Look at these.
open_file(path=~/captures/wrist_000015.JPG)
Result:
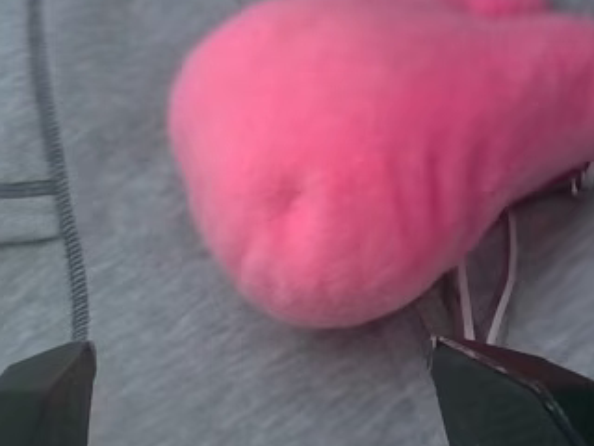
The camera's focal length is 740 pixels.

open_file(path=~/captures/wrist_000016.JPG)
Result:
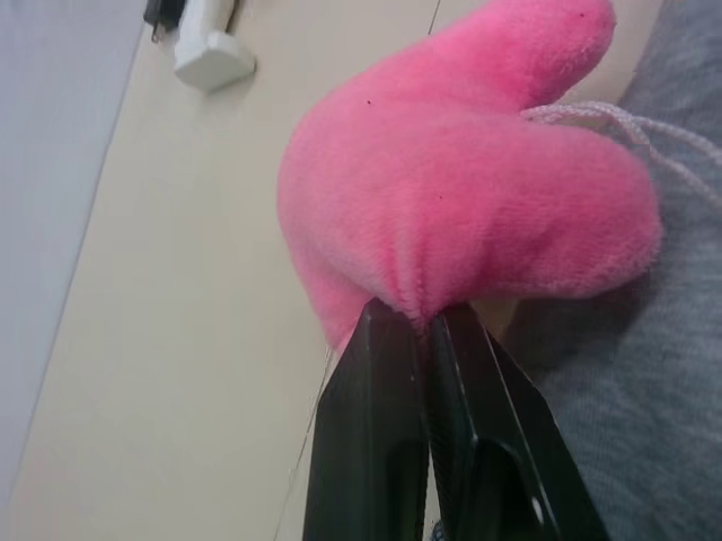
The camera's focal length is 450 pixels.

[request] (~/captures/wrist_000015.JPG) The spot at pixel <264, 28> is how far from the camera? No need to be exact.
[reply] 139 mm
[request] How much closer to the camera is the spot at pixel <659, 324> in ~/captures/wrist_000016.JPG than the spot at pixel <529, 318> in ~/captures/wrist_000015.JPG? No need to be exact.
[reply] 61 mm
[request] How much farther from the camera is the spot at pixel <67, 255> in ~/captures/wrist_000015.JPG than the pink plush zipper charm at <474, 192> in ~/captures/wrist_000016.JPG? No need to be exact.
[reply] 117 mm
